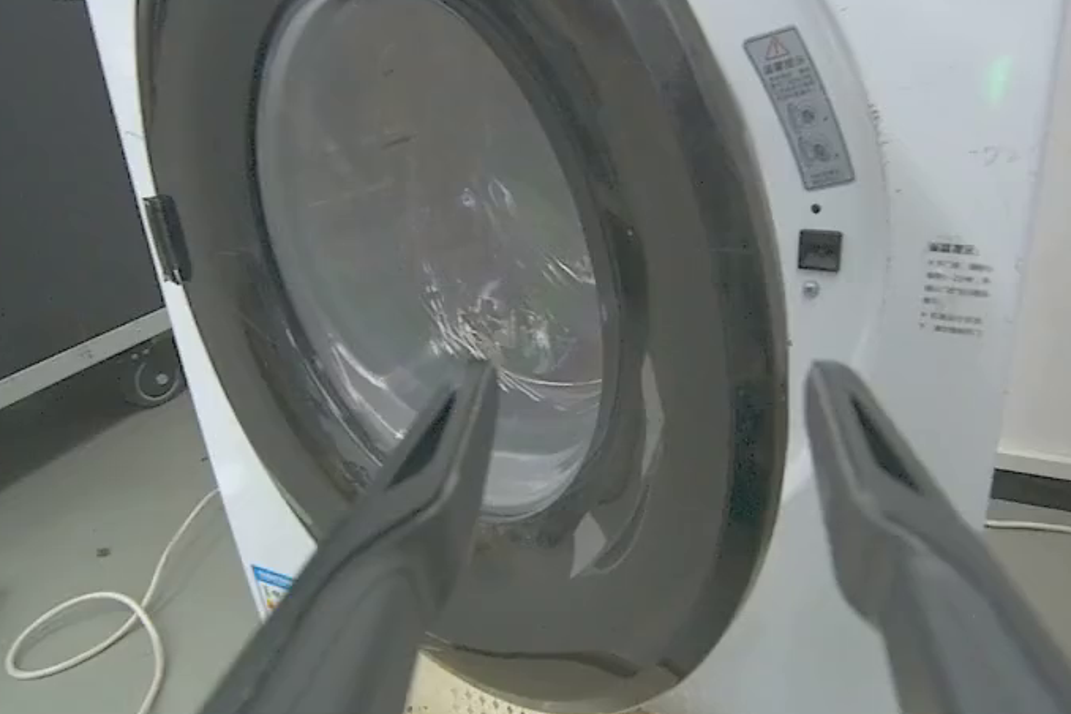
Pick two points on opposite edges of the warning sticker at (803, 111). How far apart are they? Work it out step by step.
Physical size: about 8.2 cm
Edge pixels: (769, 32), (835, 186)
Size in pixels = sqrt((835 - 769)^2 + (186 - 32)^2) = 168 px
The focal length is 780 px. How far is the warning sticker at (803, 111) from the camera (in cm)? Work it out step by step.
Depth = focal length * physical size / size in pixels = 780 * 8.2 / 168 = 38.1 cm
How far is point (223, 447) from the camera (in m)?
0.657
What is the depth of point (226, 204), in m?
0.517
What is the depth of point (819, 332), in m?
0.423
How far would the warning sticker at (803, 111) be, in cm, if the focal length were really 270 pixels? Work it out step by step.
Depth = focal length * physical size / size in pixels = 270 * 8.2 / 168 = 13.2 cm
